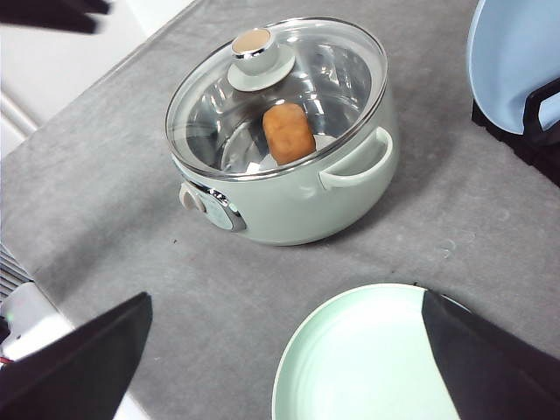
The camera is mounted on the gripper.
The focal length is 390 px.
(1) Does the gap between the lens and the surface at (352,53) exceed 300 millimetres?
Solution: Yes
(2) what is distance between the green plate near (368,359) and the orange-brown potato near (288,131)
Use a full sentence.
Solution: The green plate near (368,359) and the orange-brown potato near (288,131) are 240 millimetres apart.
(3) What's the length of the vector from the surface at (87,393) to the surface at (352,53)? Use a full sentence.
Solution: In the real scene, the surface at (87,393) and the surface at (352,53) are separated by 419 millimetres, point to point.
